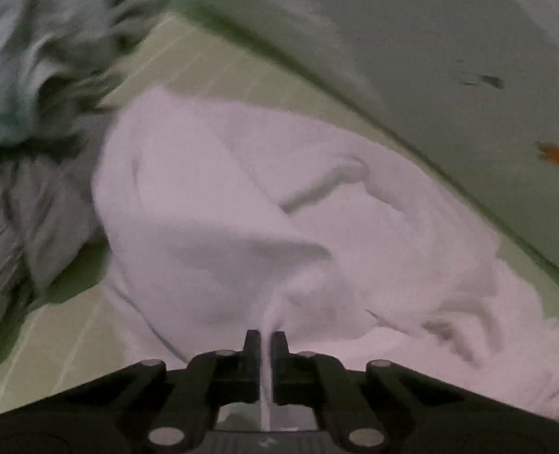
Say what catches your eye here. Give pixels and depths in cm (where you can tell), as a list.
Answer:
- green gridded mat (53, 336): 18.3 cm
- pink garment (248, 209)
- large pale blue sheet (471, 41): 22.5 cm

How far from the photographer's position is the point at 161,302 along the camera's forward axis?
0.537 ft

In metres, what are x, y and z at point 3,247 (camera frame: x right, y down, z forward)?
(-0.180, 0.010, 0.163)

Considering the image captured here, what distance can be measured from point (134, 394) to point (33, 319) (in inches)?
7.12

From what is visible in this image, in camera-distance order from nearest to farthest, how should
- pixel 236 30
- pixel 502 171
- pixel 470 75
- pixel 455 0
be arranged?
pixel 455 0
pixel 470 75
pixel 502 171
pixel 236 30

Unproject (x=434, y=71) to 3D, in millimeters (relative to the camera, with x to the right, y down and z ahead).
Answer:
(151, -154, 276)

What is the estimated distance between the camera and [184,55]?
13.16 inches

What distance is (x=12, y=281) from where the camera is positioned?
0.164m

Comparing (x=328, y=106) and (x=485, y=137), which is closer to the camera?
(x=485, y=137)

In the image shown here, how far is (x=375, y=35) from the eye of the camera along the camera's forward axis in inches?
11.07

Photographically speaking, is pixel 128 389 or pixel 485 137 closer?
pixel 128 389

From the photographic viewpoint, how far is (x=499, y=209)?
377mm

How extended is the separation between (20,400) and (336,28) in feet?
1.381

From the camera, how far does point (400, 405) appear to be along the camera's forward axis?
0.065 meters

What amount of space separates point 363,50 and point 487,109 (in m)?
0.139

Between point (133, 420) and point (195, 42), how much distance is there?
398 millimetres

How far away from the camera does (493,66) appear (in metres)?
0.230

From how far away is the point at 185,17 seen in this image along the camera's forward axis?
1.196 ft
